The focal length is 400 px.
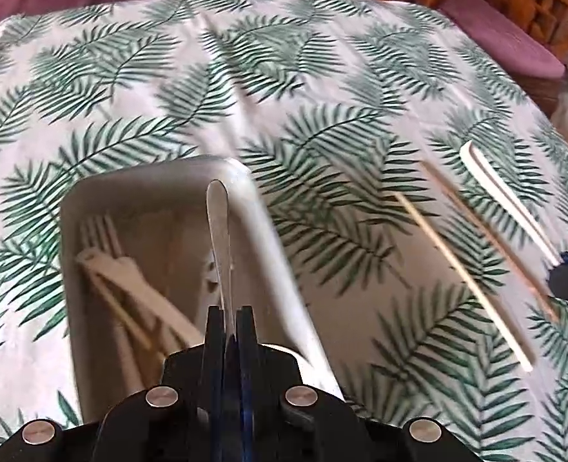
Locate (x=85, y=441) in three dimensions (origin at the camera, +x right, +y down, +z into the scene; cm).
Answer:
(-4.0, 4.5, 6.8)

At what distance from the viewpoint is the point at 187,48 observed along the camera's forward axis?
417 millimetres

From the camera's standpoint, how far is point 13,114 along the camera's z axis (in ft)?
1.03

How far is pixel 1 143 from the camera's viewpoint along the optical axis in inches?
11.49

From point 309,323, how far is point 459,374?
142 millimetres

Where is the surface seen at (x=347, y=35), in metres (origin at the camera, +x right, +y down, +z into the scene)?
(0.096, -0.271, 0.507)

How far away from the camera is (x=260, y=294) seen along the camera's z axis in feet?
0.82

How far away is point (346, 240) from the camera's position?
304 mm

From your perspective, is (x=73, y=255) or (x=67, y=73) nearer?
(x=73, y=255)

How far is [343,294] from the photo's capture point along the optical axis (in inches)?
10.90

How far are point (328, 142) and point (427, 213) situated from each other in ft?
0.37

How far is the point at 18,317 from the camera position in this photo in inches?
8.42

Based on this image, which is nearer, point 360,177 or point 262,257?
point 262,257

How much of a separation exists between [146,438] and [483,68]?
67.9 centimetres

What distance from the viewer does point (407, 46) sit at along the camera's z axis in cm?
52.9

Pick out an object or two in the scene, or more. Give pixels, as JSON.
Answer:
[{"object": "metal utensil", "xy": [220, 232]}]

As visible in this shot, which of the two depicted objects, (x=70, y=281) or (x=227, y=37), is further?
(x=227, y=37)

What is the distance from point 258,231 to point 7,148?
24.8 centimetres
